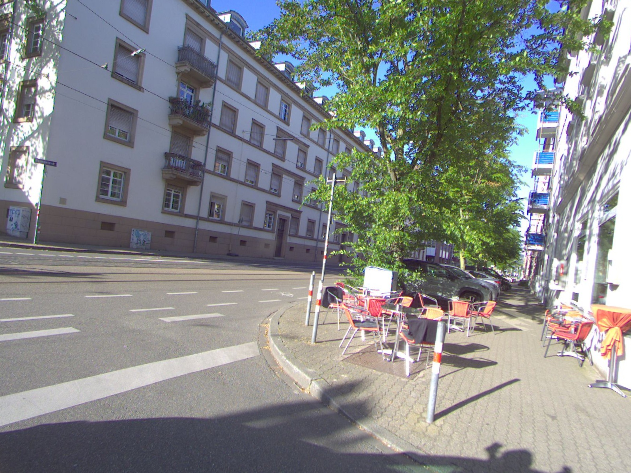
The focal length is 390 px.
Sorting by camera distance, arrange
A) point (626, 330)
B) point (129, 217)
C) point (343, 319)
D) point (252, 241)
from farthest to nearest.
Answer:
point (252, 241) > point (129, 217) > point (343, 319) > point (626, 330)

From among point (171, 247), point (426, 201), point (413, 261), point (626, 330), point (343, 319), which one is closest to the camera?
point (626, 330)

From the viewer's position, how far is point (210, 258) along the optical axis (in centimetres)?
2522

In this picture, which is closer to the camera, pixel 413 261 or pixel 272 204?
pixel 413 261

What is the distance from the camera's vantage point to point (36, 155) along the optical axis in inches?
726

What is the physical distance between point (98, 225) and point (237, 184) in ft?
37.5

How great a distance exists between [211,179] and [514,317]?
21134 mm

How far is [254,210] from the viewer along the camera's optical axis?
3217 centimetres

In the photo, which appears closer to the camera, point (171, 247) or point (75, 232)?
point (75, 232)

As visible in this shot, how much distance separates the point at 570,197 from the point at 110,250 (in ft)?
67.8

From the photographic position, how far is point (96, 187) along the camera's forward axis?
66.3 ft

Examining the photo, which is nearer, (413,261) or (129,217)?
(413,261)

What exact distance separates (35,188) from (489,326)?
2001 cm

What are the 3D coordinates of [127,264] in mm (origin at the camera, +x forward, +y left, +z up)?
(15101, 7334, -1040)

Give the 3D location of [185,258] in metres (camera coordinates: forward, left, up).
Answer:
(22.94, 7.68, -1.28)

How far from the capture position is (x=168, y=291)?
9.84 m

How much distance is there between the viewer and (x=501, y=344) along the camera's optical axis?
7803mm

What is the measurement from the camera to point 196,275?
1425 centimetres

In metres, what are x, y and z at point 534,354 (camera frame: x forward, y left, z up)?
(7.24, -4.09, -2.12)

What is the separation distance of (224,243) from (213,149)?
261 inches

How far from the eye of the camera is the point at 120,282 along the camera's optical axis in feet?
32.7

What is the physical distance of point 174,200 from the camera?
25.6 m

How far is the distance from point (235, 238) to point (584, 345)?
1001 inches
